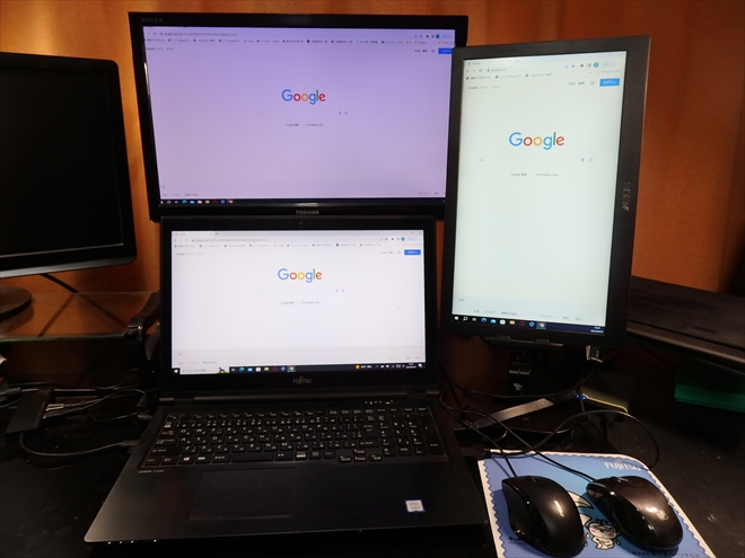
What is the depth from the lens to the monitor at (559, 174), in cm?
69.0
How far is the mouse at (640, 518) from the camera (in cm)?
56.3
